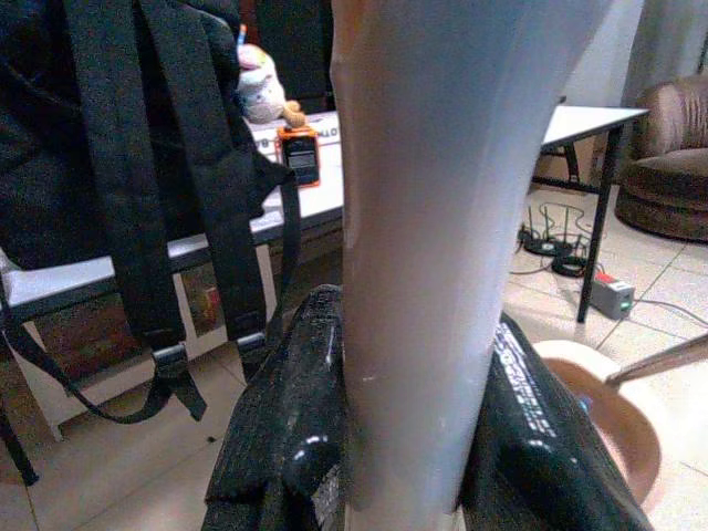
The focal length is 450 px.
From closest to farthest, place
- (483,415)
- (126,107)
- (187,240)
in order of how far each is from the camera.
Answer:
(483,415) < (126,107) < (187,240)

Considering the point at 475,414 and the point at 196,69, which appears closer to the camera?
the point at 475,414

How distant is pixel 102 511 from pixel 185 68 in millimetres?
885

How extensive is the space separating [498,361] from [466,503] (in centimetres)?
2.4

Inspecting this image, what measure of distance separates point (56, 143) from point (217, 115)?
5.41 inches

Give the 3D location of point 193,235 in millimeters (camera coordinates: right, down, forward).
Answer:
(-170, -33, 465)

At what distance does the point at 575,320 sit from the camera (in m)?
1.400

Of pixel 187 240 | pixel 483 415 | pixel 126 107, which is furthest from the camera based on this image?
pixel 187 240

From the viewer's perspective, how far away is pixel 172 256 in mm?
443

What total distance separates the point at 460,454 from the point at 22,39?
435 millimetres

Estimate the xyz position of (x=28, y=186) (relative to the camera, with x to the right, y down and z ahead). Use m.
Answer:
(-0.285, -0.070, 0.388)

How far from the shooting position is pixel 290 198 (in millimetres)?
535

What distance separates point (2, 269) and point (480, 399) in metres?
0.489

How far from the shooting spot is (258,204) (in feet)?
1.764

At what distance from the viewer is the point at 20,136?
0.373 meters

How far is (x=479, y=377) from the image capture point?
0.061m

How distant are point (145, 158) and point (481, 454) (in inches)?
14.54

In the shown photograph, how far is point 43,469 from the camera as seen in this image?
3.135 ft

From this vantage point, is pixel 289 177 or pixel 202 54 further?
pixel 289 177

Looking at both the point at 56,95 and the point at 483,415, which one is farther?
the point at 56,95

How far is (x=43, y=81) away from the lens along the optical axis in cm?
35.8

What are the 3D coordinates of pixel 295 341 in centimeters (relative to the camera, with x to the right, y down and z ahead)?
(-1.0, 1.1, 6.9)

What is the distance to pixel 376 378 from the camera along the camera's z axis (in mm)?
61
